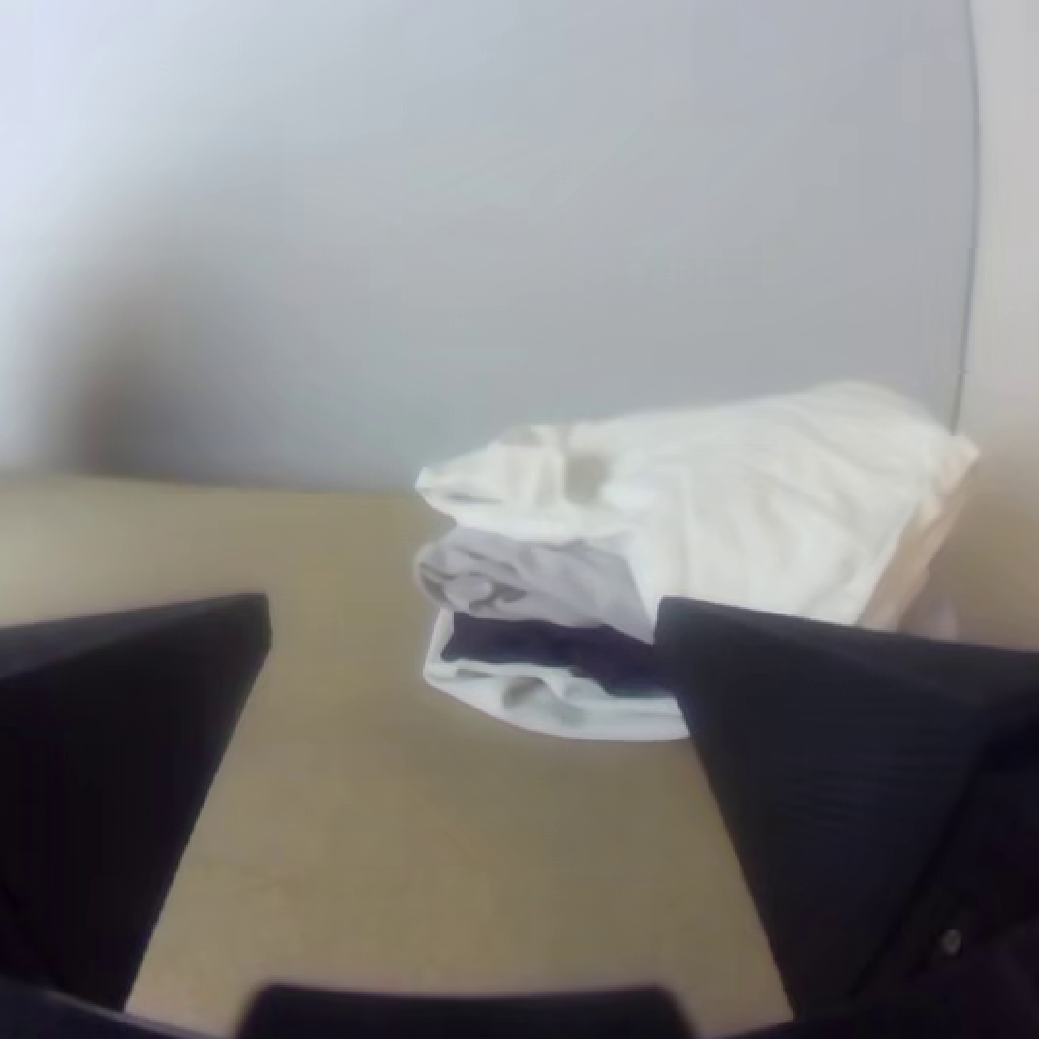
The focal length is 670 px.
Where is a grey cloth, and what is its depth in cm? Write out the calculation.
Position in the image: (497, 578)
Edges: (531, 619), (541, 546)
Apparent size = sqrt((541 - 531)**2 + (619 - 546)**2) = 74 px
True size ~ 3.9 cm
Depth = focal length * true size / apparent size = 670 * 3.9 / 74 = 35.3 cm
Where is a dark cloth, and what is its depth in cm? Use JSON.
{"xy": [599, 654], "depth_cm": 32.9}
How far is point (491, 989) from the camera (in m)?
0.177
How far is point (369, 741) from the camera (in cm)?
30.9
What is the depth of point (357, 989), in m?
0.175
